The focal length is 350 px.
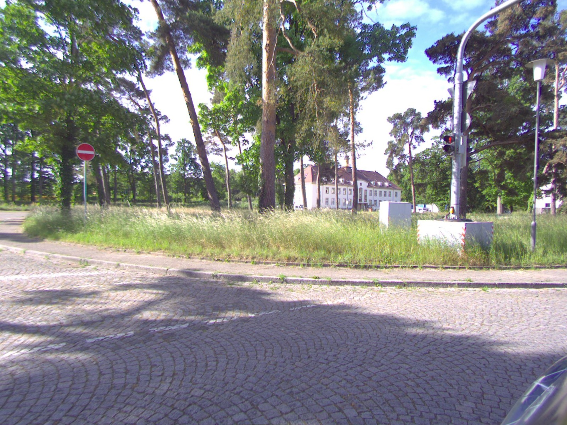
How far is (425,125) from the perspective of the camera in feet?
83.8

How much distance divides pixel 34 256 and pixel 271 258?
669 cm

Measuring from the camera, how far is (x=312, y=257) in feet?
29.4

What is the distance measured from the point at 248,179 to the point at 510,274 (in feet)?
51.1

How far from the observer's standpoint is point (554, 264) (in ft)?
31.3

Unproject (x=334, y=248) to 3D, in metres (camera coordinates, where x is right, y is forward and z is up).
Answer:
(1.32, 9.34, -0.91)

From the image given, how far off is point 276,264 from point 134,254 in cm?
404

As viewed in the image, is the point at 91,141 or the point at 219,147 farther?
the point at 219,147

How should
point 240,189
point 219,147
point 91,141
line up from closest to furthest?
point 91,141
point 240,189
point 219,147

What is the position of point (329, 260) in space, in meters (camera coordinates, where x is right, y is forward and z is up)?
(1.13, 8.88, -1.15)

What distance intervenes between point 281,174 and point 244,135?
3565 mm

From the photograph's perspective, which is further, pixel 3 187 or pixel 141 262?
pixel 3 187

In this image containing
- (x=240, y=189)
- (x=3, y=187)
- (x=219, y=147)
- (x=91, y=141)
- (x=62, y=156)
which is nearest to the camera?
(x=91, y=141)

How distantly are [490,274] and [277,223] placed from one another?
5181mm

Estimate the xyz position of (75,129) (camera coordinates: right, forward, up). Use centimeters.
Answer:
(-966, 1572, 373)

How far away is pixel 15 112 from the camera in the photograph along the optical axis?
12.7 meters

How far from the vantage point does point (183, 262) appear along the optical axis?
8535mm

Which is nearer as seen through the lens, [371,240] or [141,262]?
[141,262]

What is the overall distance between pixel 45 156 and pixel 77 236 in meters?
9.15

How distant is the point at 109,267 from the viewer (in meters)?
8.19

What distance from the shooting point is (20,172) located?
67.3 metres

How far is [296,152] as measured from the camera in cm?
2515

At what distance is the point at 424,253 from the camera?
938 centimetres
